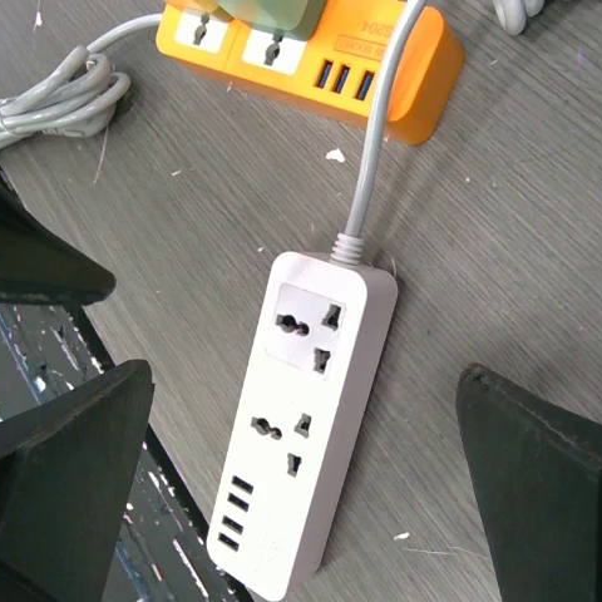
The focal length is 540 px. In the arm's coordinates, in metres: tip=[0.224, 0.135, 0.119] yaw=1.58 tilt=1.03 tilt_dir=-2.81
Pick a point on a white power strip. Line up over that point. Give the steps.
White power strip: pixel (330, 300)
Spot straight below the gripper: (417, 362)
Offset right in the image ≈ -0.025 m
Offset up in the image ≈ 0.027 m
Image right, in the arm's axes = (cos(yaw), sin(yaw)) = (cos(1.58), sin(1.58)) = (-0.009, 1.000)
Image up, in the arm's axes = (-sin(yaw), cos(yaw)) = (-1.000, -0.009)
Move = offset right * image right + offset up * image up = -0.025 * (-0.009, 1.000) + 0.027 * (-1.000, -0.009) = (-0.027, -0.025) m
New position = tip + move = (0.224, 0.135) + (-0.027, -0.025) = (0.197, 0.110) m
Distance to move = sqrt((-0.027)^2 + (-0.025)^2) = 0.037 m
Lined up before the move (within 0.02 m)? 0.037 >= 0.02, so no
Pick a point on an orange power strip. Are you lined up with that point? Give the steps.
Orange power strip: pixel (315, 74)
Spot straight below the gripper: (417, 362)
Offset right in the image ≈ -0.034 m
Offset up in the image ≈ 0.128 m
Image right, in the arm's axes = (cos(yaw), sin(yaw)) = (cos(1.58), sin(1.58)) = (-0.009, 1.000)
Image up, in the arm's axes = (-sin(yaw), cos(yaw)) = (-1.000, -0.009)
Move = offset right * image right + offset up * image up = -0.034 * (-0.009, 1.000) + 0.128 * (-1.000, -0.009) = (-0.128, -0.035) m
New position = tip + move = (0.224, 0.135) + (-0.128, -0.035) = (0.096, 0.100) m
Distance to move = sqrt((-0.128)^2 + (-0.035)^2) = 0.133 m
Lined up (within 0.02 m)? 0.133 >= 0.02, so no
